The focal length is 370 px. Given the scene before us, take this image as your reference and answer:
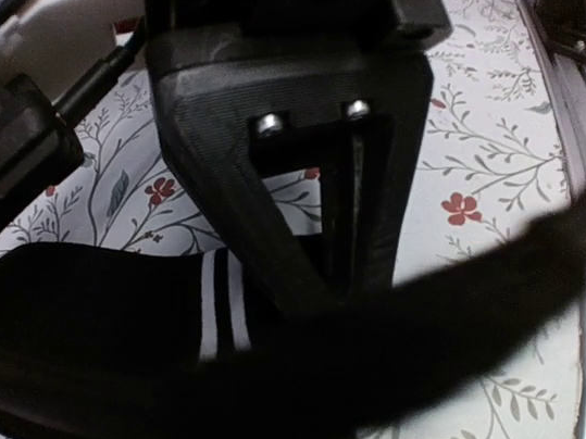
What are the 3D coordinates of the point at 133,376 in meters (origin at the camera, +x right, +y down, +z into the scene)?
(-0.051, 0.050, 0.103)

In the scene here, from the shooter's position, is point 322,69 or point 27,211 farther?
point 27,211

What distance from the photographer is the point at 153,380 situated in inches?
4.07

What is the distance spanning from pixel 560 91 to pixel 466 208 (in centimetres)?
15.9

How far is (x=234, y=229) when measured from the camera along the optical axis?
3.04 inches

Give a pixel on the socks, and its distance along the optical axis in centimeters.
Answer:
(83, 334), 10.9 centimeters

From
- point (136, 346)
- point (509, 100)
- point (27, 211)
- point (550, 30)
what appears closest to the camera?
point (136, 346)

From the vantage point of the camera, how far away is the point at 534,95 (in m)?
0.203

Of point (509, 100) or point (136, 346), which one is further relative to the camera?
point (509, 100)

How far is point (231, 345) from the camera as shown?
11.0 cm

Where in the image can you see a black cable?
(451, 334)

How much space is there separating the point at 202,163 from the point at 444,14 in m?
0.062

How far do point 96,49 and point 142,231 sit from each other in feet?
0.268

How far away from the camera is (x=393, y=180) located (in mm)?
88

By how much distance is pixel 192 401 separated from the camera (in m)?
0.099

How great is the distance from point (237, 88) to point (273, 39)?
0.045 feet

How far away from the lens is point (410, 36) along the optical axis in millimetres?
72

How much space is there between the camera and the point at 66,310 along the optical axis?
0.372ft

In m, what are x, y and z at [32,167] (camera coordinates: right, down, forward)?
(-0.059, -0.012, 0.069)
